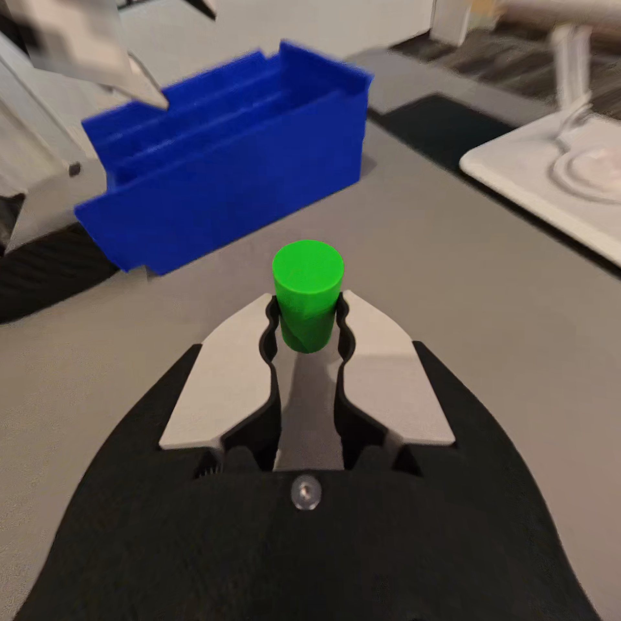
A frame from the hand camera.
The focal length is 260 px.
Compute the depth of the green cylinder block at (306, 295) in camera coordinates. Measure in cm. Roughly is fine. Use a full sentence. The green cylinder block at (306, 295) lies at roughly 11 centimeters from the camera.
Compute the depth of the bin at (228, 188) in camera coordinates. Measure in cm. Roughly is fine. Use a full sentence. The bin at (228, 188) lies at roughly 25 centimeters from the camera.
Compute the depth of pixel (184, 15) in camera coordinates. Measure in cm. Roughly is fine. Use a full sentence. Pixel (184, 15) lies at roughly 185 centimeters from the camera.
